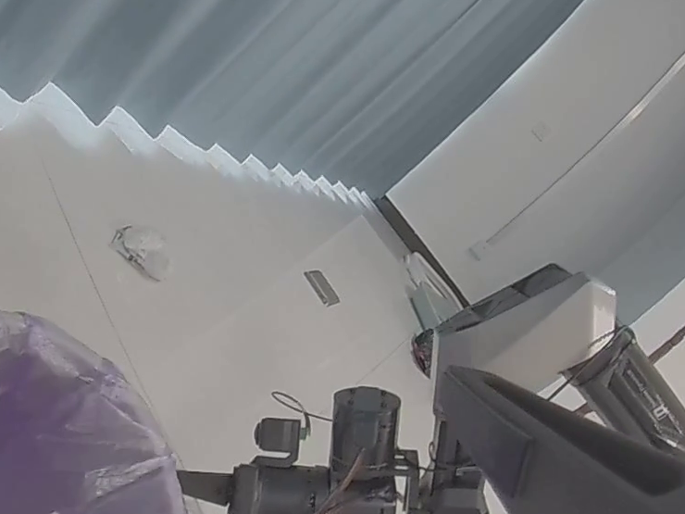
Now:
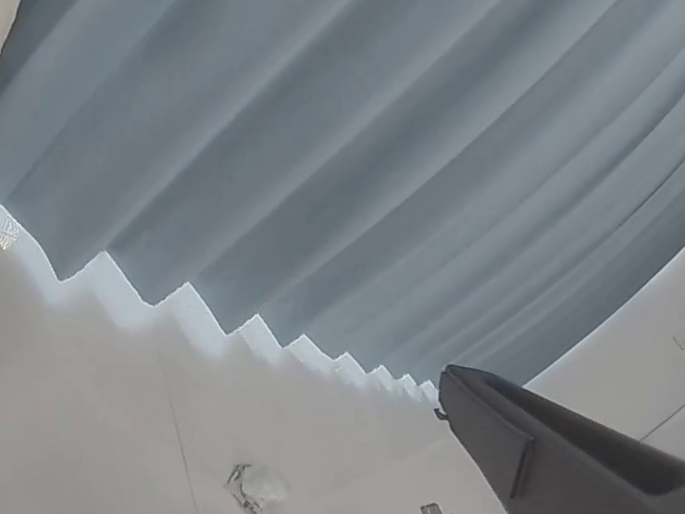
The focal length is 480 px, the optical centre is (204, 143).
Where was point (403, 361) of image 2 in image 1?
[271, 150]
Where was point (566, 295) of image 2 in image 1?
[419, 86]
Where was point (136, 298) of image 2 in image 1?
[5, 97]
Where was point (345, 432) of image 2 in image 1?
[223, 210]
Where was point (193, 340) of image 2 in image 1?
[64, 134]
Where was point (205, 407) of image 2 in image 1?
[84, 185]
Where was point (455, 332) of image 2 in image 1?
[316, 120]
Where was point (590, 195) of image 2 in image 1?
out of view
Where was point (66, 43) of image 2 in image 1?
out of view
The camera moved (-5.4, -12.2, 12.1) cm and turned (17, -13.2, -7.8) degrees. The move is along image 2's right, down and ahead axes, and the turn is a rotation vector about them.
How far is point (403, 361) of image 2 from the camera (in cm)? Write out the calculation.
In image 1: (271, 150)
Lens distortion: too large to triangulate
Estimated depth: about 133.8 cm
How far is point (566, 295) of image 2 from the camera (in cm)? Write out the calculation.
In image 1: (419, 86)
Lens distortion: too large to triangulate
Estimated depth: about 141.3 cm
